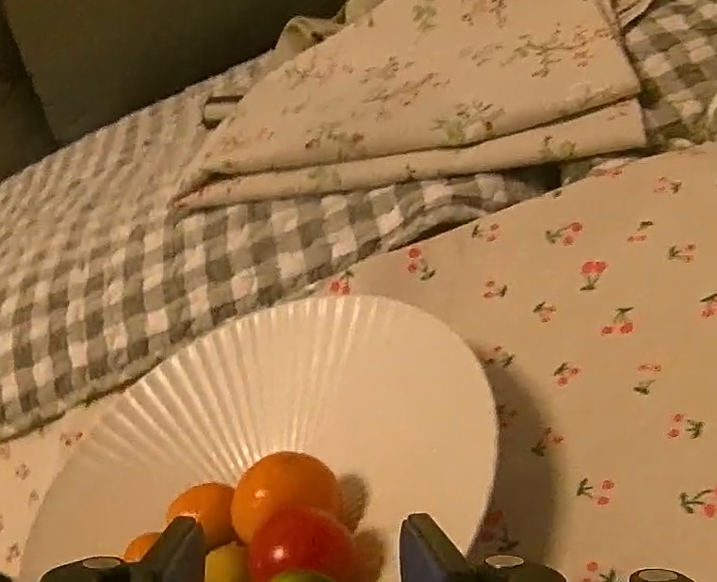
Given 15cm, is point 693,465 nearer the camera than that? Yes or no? no
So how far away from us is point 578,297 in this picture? 30.8cm from the camera.
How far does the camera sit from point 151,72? 84.6cm.
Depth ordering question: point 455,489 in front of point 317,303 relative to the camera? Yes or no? yes
